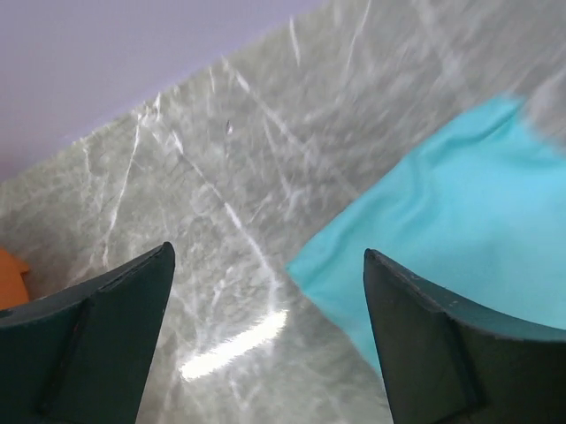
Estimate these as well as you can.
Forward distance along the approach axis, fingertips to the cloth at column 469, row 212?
4.3 inches
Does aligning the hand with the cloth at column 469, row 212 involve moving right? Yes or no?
yes
